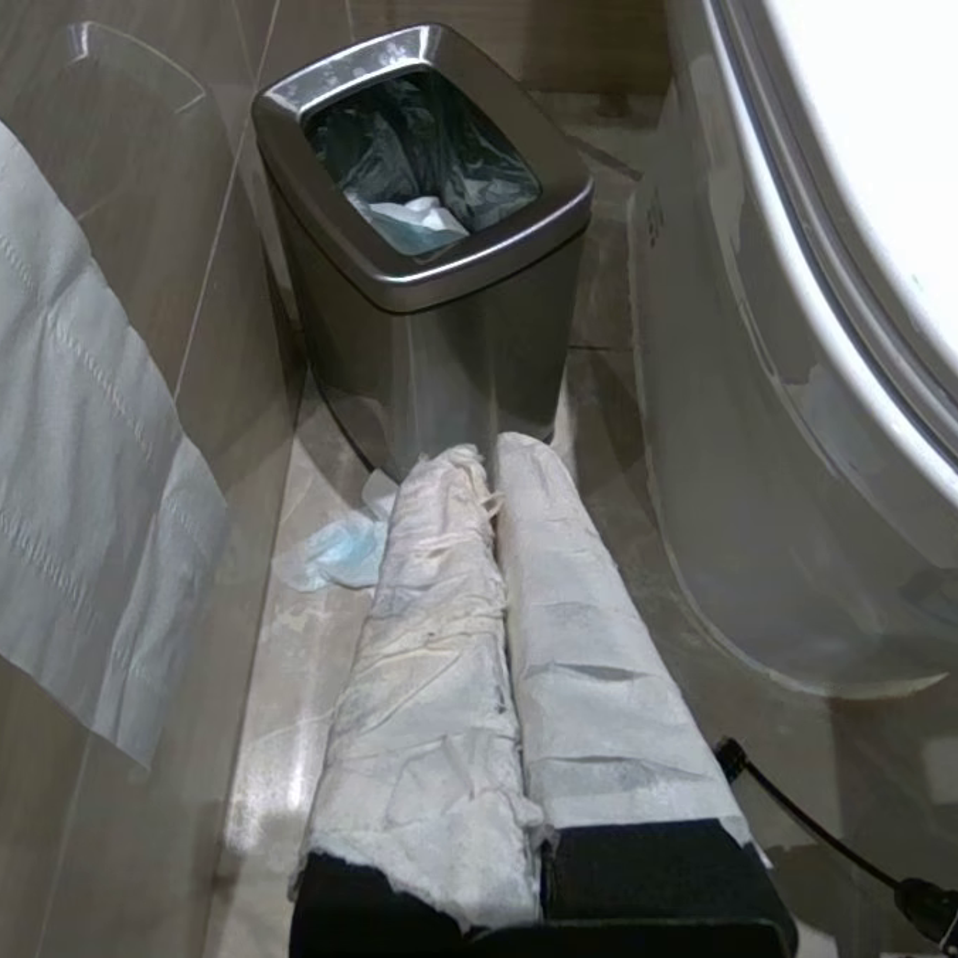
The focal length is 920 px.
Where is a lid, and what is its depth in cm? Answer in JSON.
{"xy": [404, 281], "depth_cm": 57.9}
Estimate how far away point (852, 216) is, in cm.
35.8
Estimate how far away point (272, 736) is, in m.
0.718
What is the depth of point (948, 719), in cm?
68.5
